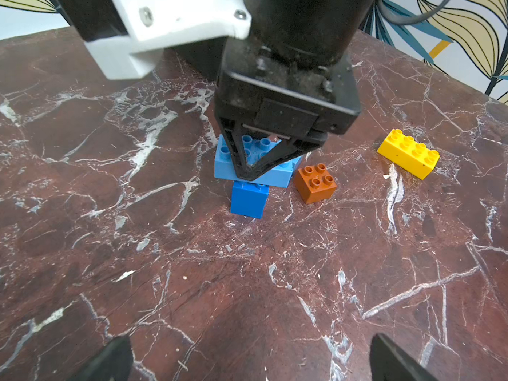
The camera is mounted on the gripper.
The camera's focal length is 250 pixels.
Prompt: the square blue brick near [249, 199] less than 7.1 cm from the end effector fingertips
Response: nope

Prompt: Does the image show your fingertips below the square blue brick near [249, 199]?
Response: yep

